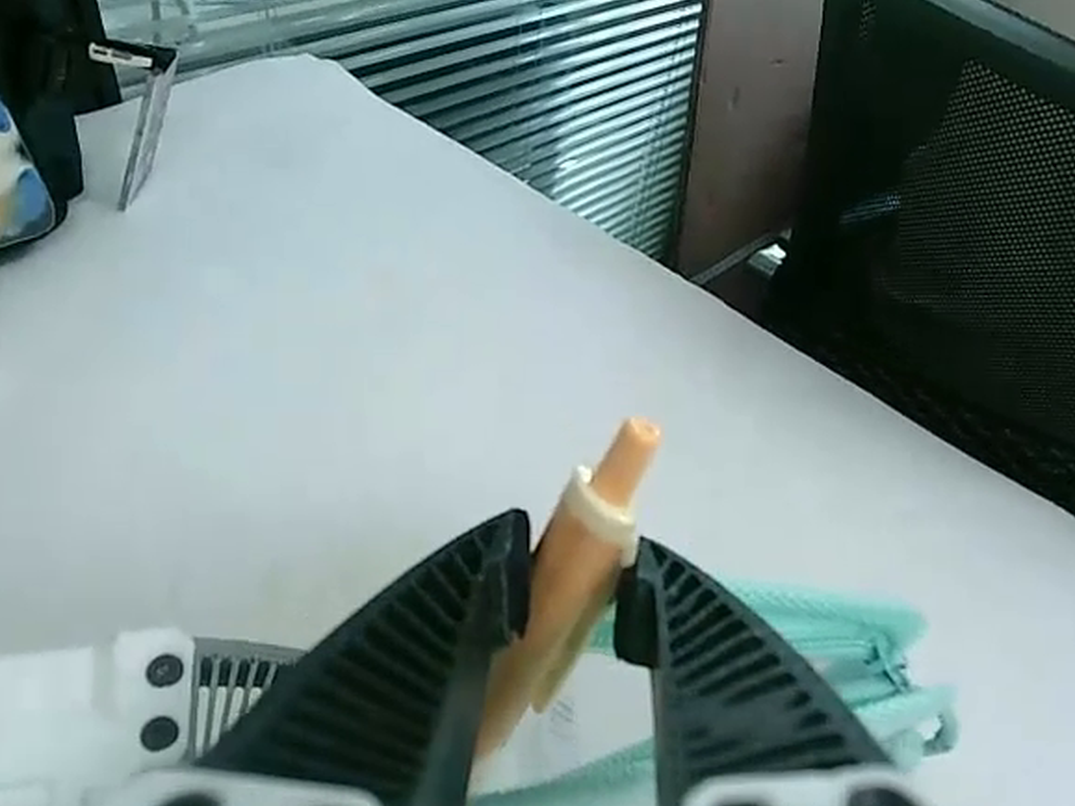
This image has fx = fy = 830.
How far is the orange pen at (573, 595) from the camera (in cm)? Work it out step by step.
Real span ≈ 1.3 cm
Opposite edges: (534, 577), (604, 610)
Span in the image = √((604 - 534)² + (610 - 577)²) = 77 px
Depth = focal length · real span / span in the image = 830 · 1.3 / 77 = 14.0 cm
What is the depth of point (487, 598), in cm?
11.4
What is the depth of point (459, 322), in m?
0.455
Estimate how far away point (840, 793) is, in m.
0.080
